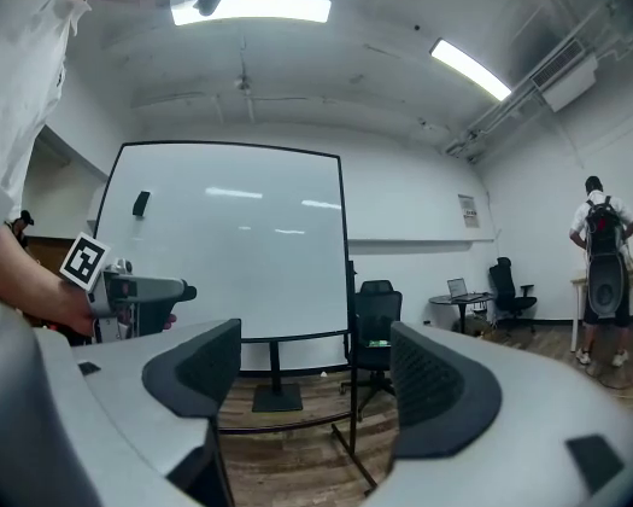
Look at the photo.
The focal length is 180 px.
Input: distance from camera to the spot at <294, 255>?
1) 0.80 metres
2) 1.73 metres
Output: 1)
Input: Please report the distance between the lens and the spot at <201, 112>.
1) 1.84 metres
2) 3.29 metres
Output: 1)
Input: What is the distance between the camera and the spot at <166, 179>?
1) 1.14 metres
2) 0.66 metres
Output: 2)
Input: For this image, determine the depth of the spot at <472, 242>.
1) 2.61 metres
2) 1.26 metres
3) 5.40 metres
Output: 1)
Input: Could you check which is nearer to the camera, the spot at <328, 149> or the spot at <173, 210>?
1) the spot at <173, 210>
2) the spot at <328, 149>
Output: 1)
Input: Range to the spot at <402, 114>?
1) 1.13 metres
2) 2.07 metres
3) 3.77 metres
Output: 2)
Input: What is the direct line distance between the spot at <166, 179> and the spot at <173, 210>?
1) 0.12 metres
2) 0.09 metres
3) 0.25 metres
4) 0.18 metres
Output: 4)
